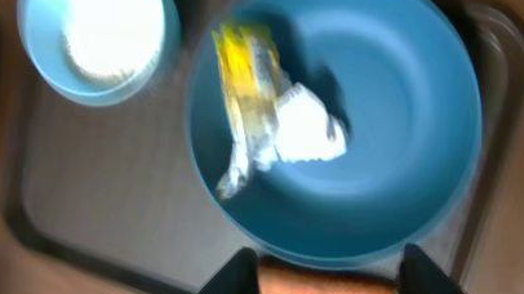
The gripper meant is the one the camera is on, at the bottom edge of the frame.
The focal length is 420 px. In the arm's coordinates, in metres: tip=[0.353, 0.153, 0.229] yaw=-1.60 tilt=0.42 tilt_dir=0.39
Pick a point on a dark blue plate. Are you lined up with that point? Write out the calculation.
Dark blue plate: at (368, 41)
Where the gripper would land: (374, 160)
Offset right in the picture ≈ -0.006 m
Offset up in the picture ≈ 0.090 m
Picture right, in the arm's axes = (cos(yaw), sin(yaw)) = (cos(-1.60), sin(-1.60)) = (-0.029, -1.000)
Picture up, in the arm's axes = (-sin(yaw), cos(yaw)) = (1.000, -0.029)
Move = offset right * picture right + offset up * picture up = -0.006 * (-0.029, -1.000) + 0.090 * (1.000, -0.029) = (0.090, 0.003) m
New position = tip + move = (0.353, 0.153) + (0.090, 0.003) = (0.443, 0.156) m
Length of the move = sqrt(0.090^2 + 0.003^2) = 0.090 m
Lined up (within 0.02 m)? 0.090 >= 0.02, so no
